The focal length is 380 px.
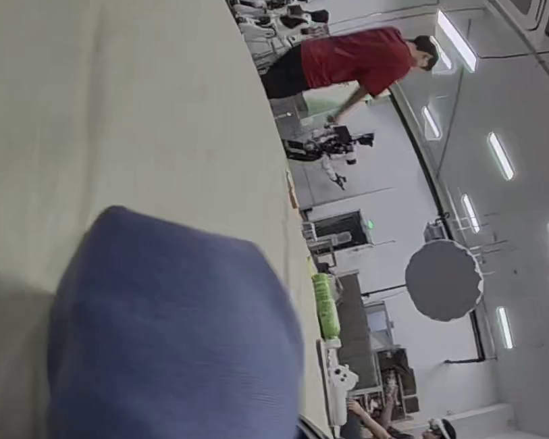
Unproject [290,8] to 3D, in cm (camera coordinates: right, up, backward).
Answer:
(33.6, 295.2, -494.4)

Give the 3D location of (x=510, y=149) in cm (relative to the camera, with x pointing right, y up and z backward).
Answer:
(485.0, 162.8, -705.5)

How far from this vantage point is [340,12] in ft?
22.076

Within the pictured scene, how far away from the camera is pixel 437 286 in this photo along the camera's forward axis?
3.580 metres

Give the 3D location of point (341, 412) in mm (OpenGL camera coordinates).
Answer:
(162, -414, -768)

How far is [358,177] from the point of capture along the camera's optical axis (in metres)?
5.263

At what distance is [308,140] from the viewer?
15.593ft

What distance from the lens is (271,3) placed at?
5534 millimetres

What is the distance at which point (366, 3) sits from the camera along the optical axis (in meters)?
6.631

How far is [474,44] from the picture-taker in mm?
7430

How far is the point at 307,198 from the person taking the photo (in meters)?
5.462

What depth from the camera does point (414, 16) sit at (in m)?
6.933
